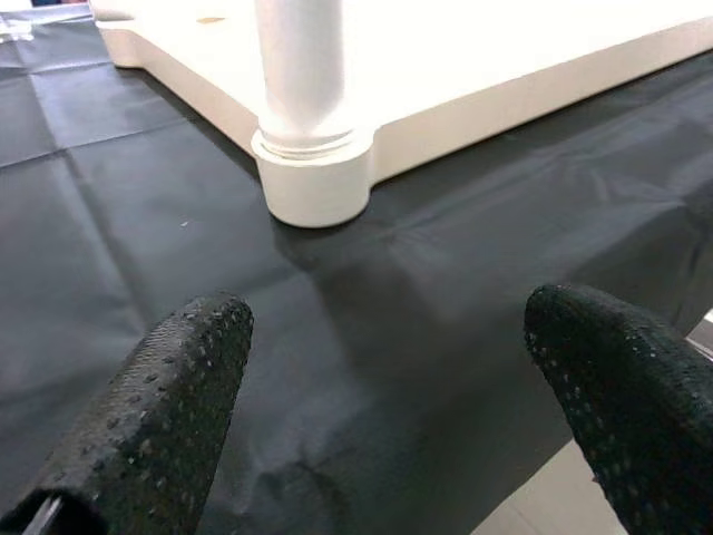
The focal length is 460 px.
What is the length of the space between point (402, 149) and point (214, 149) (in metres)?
0.132

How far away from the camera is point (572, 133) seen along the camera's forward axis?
30.8 cm

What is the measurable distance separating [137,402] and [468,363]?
0.139m

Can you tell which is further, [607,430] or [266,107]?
[266,107]

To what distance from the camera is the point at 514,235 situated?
225mm

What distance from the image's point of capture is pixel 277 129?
201mm

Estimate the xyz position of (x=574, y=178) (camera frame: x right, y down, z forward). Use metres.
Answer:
(0.127, -0.052, 0.263)

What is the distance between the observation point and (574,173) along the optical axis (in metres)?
0.267

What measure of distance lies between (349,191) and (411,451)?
4.80 inches

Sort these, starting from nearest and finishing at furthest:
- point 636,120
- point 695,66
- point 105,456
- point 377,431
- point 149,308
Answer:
point 105,456, point 377,431, point 149,308, point 636,120, point 695,66

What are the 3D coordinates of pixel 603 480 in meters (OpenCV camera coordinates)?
(0.041, 0.036, 0.075)

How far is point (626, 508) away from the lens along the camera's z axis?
0.226 ft

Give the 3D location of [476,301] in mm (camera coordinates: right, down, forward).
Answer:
(51, 15, 193)

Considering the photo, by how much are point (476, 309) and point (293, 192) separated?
0.100m

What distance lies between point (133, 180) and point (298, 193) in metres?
0.125

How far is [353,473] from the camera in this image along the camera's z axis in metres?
0.150

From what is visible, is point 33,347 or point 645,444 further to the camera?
point 33,347

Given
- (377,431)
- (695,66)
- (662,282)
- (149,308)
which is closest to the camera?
(377,431)

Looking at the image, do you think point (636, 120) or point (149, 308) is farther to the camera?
point (636, 120)

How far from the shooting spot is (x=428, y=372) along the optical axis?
0.559 ft

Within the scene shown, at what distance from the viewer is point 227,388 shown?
0.275 ft

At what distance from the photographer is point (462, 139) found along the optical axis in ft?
0.921

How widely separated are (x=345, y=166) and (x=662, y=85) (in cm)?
32.0
